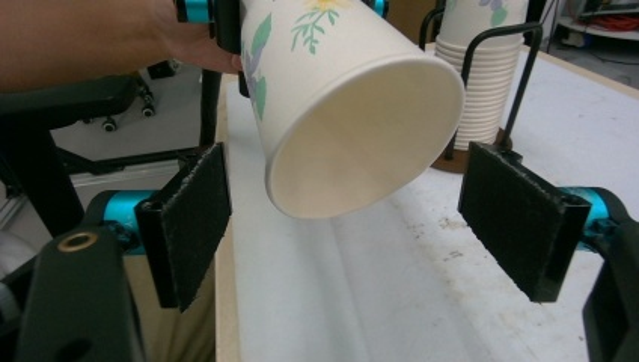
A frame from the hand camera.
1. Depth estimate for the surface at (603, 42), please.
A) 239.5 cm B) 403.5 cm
A) 239.5 cm
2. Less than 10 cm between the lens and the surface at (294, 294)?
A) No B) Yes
A) No
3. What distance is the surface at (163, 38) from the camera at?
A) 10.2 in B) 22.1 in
A) 10.2 in
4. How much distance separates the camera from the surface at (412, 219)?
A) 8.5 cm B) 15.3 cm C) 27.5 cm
C) 27.5 cm
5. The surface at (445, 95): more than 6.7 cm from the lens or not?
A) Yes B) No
A) Yes
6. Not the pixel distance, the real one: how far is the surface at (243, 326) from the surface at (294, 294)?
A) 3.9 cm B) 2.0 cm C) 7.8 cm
A) 3.9 cm
